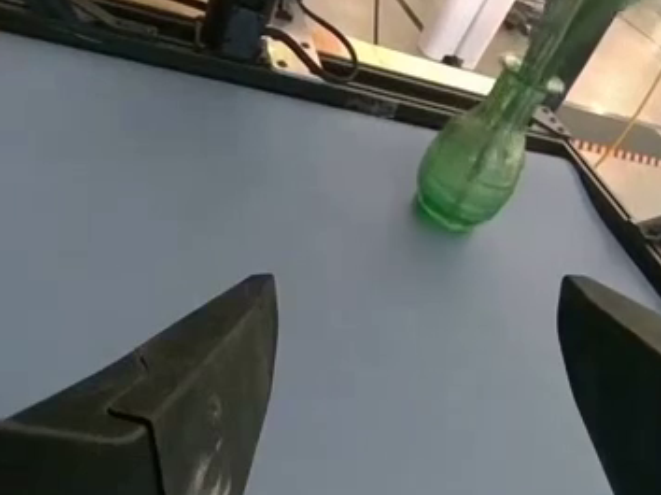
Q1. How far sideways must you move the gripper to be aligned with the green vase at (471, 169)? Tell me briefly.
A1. 6.4 centimetres right.

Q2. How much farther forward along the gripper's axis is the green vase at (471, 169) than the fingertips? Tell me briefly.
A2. Approx. 32.0 centimetres.

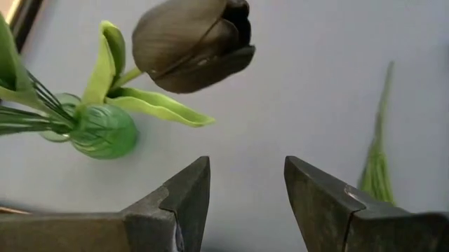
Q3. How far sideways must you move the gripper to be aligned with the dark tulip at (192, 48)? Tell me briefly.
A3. 2.1 centimetres left.

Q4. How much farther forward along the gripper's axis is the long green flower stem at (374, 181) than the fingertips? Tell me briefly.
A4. Approx. 19.3 centimetres.

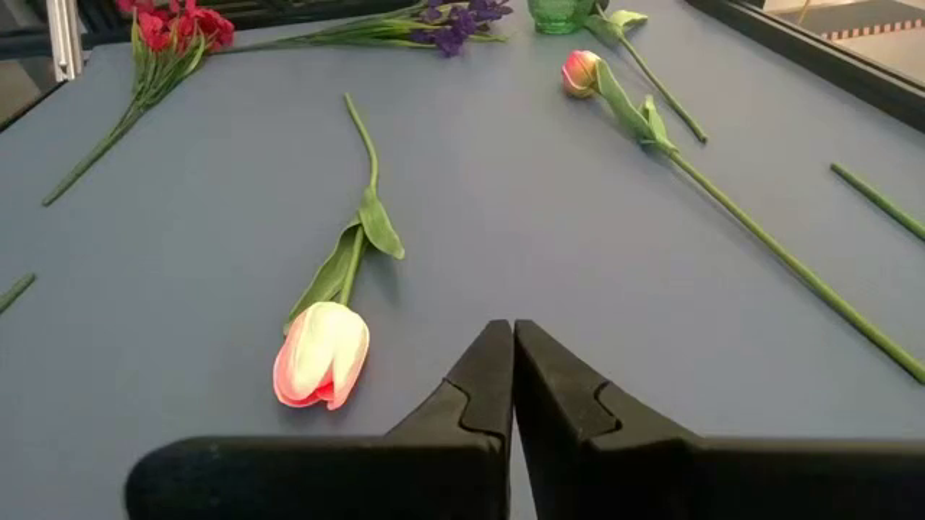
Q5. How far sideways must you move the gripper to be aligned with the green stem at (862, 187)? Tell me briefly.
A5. 22.3 centimetres right.

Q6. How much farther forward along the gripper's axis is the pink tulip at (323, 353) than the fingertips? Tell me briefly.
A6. Approx. 6.9 centimetres.

